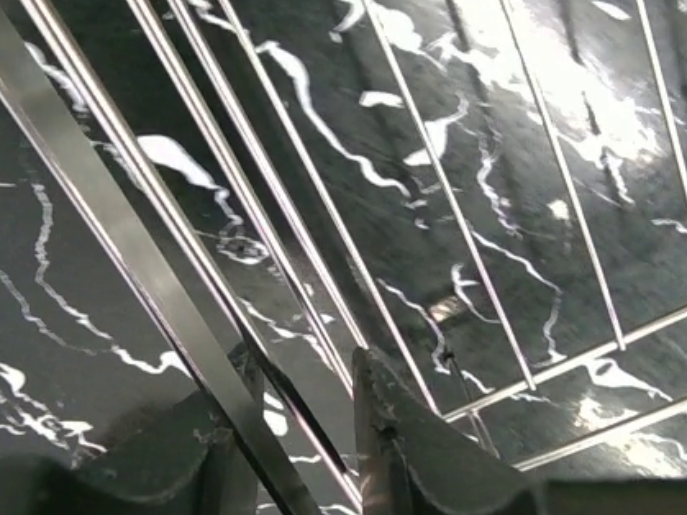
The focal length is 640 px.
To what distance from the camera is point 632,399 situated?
0.784ft

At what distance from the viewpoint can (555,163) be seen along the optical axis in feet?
0.658

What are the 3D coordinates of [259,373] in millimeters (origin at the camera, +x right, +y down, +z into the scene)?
(-16, 23, 125)

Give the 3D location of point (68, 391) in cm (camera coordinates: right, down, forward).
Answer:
(-9.6, 4.7, 21.8)

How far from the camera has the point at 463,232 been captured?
0.679ft

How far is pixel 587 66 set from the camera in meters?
0.190

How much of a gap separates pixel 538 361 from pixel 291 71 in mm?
131

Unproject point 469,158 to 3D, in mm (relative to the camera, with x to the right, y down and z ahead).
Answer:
(38, -30, 198)

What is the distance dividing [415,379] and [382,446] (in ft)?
0.466

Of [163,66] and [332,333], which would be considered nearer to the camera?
[163,66]

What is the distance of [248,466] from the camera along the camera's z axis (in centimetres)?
8.1

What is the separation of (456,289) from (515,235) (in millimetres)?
26

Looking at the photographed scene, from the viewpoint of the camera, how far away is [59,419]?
8.74 inches

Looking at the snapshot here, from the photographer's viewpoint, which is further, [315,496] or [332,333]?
[315,496]

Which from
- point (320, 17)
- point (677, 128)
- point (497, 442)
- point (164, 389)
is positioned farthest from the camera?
point (497, 442)

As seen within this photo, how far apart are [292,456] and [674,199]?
0.159 m

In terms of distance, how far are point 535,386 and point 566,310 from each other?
0.031 metres

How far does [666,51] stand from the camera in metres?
0.190

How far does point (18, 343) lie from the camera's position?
8.23 inches

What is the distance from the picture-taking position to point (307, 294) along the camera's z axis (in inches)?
8.30

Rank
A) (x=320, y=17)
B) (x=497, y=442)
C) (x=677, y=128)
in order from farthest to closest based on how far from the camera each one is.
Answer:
(x=497, y=442)
(x=677, y=128)
(x=320, y=17)

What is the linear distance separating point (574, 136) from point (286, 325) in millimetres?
109

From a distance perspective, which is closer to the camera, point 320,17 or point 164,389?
point 320,17
